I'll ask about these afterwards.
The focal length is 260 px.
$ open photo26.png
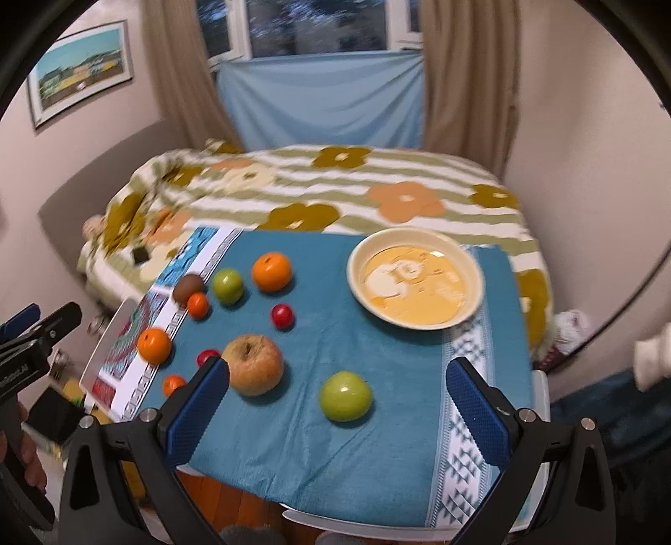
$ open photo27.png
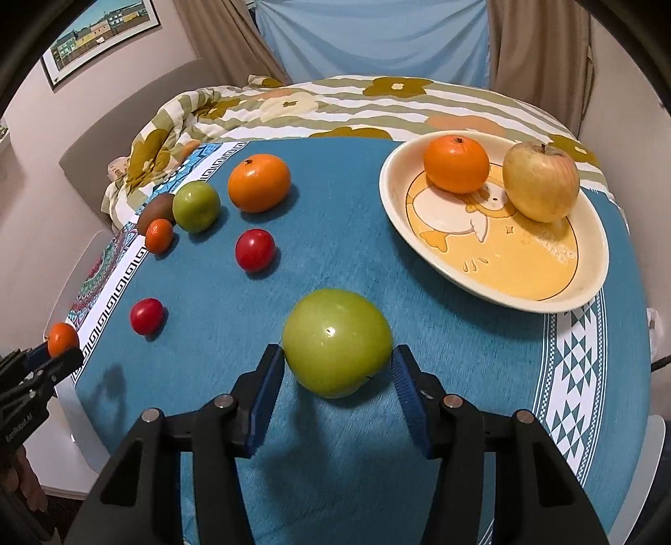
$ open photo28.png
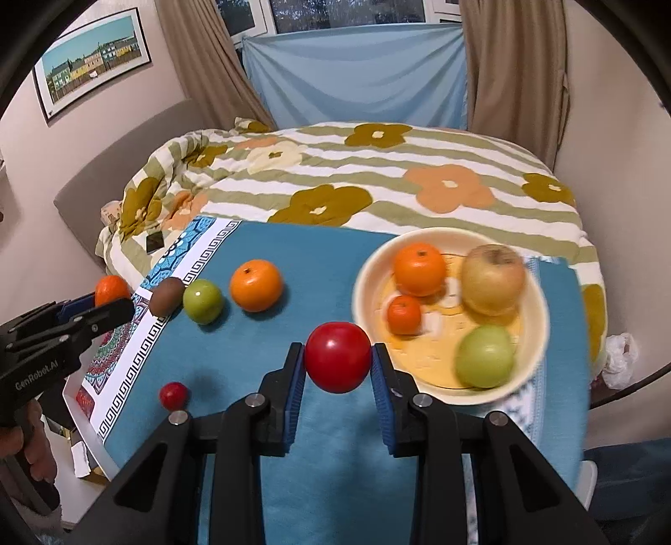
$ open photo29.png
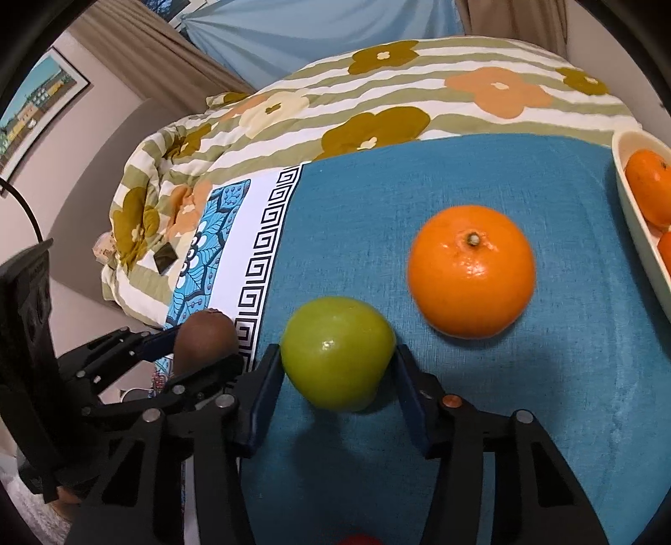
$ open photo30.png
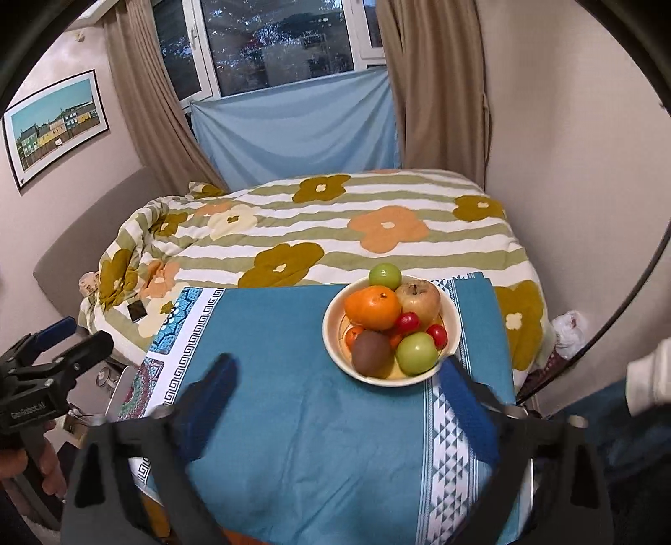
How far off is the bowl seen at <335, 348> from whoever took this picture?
That's 35.0cm.
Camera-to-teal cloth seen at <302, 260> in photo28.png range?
It's 33.0cm away.
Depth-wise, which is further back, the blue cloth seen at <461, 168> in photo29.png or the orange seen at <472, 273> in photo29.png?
It's the blue cloth.
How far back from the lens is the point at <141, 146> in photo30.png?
That's 120.0cm.
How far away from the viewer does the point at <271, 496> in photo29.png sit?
Looks like 11.9cm.
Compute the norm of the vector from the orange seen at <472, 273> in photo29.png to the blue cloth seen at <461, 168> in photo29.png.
roughly 11.5cm
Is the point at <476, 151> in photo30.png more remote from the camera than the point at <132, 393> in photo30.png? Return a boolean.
True
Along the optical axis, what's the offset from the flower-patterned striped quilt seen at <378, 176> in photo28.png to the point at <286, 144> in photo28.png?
26.3cm farther.
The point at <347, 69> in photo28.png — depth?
About 104.5cm from the camera.
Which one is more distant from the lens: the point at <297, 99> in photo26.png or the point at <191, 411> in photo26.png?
It would be the point at <297, 99> in photo26.png.
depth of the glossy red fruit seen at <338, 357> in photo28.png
About 10.6cm.
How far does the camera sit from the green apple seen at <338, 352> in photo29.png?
The green apple seen at <338, 352> in photo29.png sits about 9.5cm away.
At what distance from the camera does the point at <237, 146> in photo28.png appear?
Around 107.3cm.
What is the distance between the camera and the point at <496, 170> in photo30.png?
It's roughly 105.2cm from the lens.
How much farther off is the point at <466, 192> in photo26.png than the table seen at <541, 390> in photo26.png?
The gap is 68.5cm.
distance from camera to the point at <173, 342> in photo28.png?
I'd say 28.0cm.
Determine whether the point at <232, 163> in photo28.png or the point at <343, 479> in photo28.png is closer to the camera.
Looks like the point at <343, 479> in photo28.png.
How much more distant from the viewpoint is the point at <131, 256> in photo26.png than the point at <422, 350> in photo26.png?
Depth difference is 46.8cm.
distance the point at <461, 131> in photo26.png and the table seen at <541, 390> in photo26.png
About 143.1cm, straight-line.
